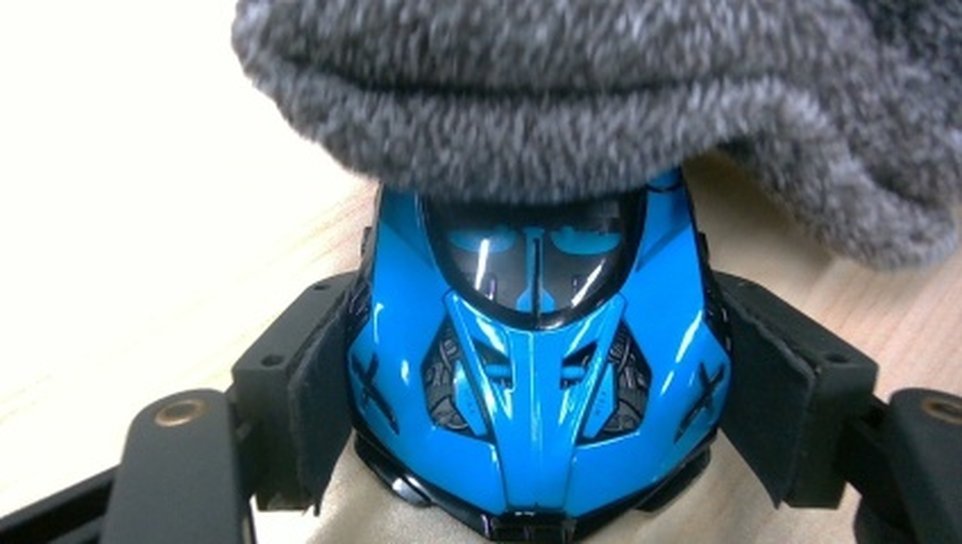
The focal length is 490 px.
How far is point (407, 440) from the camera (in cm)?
7.6
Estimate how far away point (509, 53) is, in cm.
6.9
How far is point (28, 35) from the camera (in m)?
0.170
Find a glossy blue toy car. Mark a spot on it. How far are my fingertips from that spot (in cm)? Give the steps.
Where the fingertips would meet: pixel (523, 305), depth ≈ 11.4 cm
Glossy blue toy car: pixel (538, 363), depth ≈ 7.5 cm
Ahead = object depth - fingertip depth = 7.5 - 11.4 = -3.9 cm
Right of the fingertips ≈ -0.1 cm
Down from the fingertips ≈ 0.7 cm
Distance = √(ahead² + right² + down²) = √((-3.9)² + (-0.1)² + 0.7²) = 4.0 cm
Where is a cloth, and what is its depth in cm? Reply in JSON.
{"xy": [525, 100], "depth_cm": 7.4}
